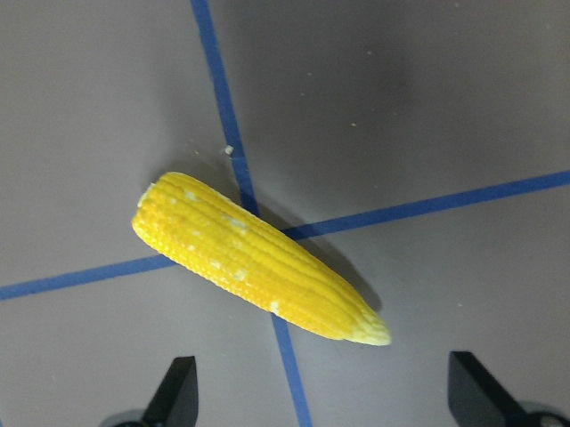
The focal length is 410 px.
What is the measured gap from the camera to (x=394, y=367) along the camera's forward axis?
31.9 cm

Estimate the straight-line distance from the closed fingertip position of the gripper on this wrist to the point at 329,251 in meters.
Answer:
0.14

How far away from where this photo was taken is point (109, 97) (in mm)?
266

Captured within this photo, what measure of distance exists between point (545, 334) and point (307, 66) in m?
0.27

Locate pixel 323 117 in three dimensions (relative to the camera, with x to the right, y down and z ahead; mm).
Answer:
(24, -64, 272)

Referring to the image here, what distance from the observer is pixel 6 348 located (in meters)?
0.31

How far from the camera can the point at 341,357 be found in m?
0.32

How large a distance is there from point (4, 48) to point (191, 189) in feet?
0.49

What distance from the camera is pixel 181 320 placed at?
30.7 cm

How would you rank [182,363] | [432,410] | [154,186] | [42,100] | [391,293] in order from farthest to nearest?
[432,410] → [391,293] → [42,100] → [154,186] → [182,363]

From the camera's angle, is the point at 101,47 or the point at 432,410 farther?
the point at 432,410

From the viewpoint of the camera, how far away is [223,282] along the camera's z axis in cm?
24.9

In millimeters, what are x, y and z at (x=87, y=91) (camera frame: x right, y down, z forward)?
(-128, -80, 265)

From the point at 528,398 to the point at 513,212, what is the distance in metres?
0.16

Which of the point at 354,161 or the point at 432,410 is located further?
the point at 432,410

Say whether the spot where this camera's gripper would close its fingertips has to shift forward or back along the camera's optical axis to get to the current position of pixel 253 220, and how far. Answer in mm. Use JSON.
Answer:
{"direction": "forward", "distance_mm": 95}

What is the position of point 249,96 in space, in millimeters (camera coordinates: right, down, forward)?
(-24, -77, 268)

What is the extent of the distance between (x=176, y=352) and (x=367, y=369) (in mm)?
146

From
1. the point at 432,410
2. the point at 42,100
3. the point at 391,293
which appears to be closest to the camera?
the point at 42,100

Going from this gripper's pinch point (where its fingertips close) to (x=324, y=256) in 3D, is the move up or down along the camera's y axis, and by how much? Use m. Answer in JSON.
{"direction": "up", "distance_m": 0.028}

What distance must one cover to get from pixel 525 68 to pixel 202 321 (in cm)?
28.2

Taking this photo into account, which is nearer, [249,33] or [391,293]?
[249,33]

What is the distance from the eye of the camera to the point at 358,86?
0.27 metres

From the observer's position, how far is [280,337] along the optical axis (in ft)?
1.02

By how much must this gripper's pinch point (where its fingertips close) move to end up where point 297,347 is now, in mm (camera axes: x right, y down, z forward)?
(-4, 43, 153)

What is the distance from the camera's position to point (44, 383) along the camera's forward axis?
31.7cm
